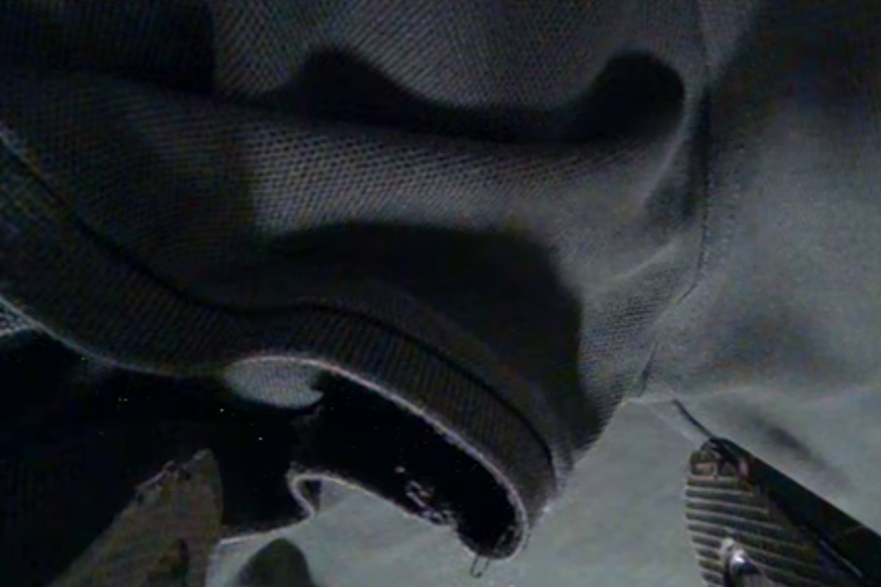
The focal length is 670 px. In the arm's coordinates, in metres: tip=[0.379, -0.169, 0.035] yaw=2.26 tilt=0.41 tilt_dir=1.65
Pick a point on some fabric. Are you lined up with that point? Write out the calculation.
Fabric: pixel (430, 158)
Where the gripper would land: (430, 426)
Gap right in the image ≈ 0.007 m
Gap up in the image ≈ 0.033 m
Image right, in the arm's axes = (cos(yaw), sin(yaw)) = (cos(2.26), sin(2.26)) = (-0.636, 0.772)
Image up, in the arm's axes = (-sin(yaw), cos(yaw)) = (-0.772, -0.636)
Move = gap right * image right + gap up * image up = 0.007 * (-0.636, 0.772) + 0.033 * (-0.772, -0.636) = (-0.030, -0.016) m
Goal = tip + move = (0.379, -0.169) + (-0.030, -0.016) = (0.349, -0.185) m
Length of the move = sqrt((-0.030)^2 + (-0.016)^2) = 0.034 m
Lined up (within 0.02 m)? 0.034 >= 0.02, so no
